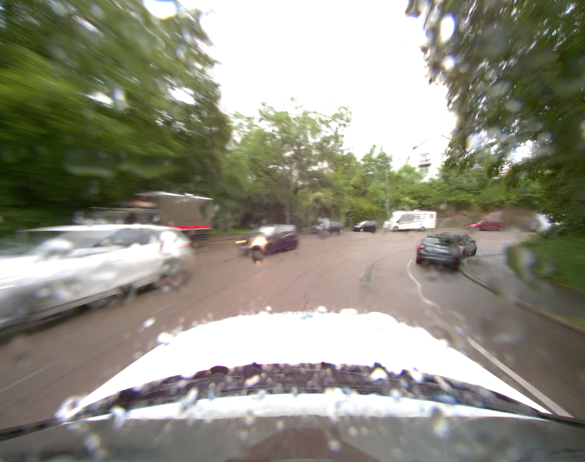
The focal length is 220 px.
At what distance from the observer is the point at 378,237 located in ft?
74.6

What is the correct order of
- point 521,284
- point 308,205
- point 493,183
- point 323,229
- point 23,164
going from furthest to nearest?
point 493,183 → point 308,205 → point 323,229 → point 23,164 → point 521,284

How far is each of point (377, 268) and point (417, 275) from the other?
1.40 m

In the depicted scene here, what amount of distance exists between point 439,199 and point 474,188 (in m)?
6.41

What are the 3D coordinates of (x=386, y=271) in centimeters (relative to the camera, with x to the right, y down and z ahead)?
(333, 151, 808)

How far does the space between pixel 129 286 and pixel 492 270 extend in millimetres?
11922

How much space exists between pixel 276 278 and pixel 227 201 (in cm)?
2441

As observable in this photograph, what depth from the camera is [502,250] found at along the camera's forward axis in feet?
58.4

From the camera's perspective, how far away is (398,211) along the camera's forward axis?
103ft

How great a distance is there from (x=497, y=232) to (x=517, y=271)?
28370 mm

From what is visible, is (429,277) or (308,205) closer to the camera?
(429,277)

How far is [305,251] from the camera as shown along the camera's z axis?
12.4 metres

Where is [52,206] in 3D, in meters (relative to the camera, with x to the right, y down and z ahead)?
(-13.32, -1.27, 11.96)

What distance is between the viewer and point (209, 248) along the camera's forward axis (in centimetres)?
1302

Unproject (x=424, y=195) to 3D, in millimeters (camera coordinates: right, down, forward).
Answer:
(21939, -5884, 37532)

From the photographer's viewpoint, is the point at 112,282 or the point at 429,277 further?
the point at 429,277

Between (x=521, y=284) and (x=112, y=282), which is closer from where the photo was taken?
(x=112, y=282)

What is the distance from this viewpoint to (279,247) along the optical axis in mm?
11746

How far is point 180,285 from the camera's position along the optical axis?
5692mm

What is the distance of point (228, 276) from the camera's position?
646 centimetres

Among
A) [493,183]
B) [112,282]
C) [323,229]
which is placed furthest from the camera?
[493,183]

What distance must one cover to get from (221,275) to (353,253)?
7.91 metres

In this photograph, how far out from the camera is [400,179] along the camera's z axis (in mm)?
43177
